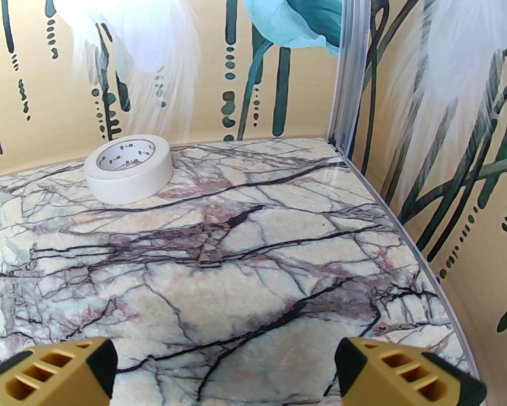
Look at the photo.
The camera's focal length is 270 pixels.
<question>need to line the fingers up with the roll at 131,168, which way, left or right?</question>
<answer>left</answer>
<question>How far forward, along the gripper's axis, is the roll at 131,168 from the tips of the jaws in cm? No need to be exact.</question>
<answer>approx. 22 centimetres</answer>
